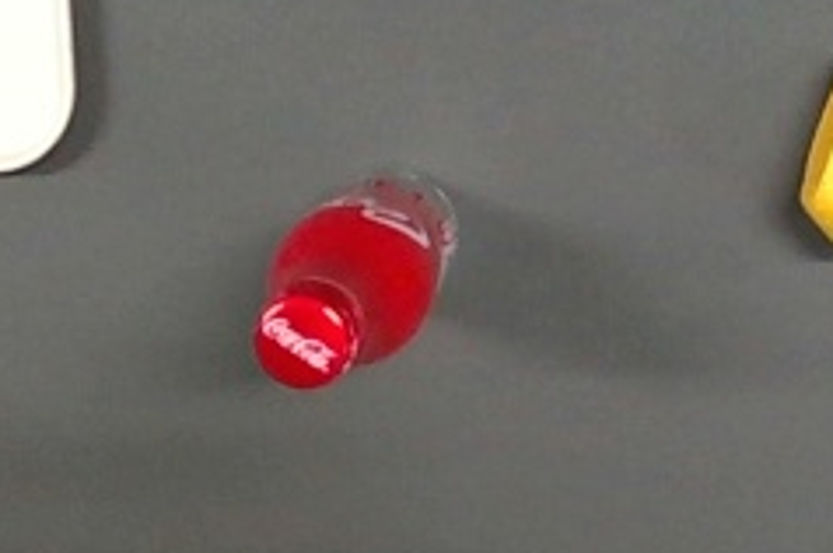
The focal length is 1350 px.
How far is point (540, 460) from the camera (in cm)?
55.7
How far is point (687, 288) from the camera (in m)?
0.536
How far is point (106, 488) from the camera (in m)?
0.565
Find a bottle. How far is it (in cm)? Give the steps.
Position in the image: (358, 267)
Endpoints: (278, 252), (429, 310)
Span in pixels = √((429 − 278)² + (310 − 252)²) = 162 px
Real span ≈ 5.0 cm
Depth = focal length × real span / span in pixels = 1350 × 5.0 / 162 = 41.7 cm
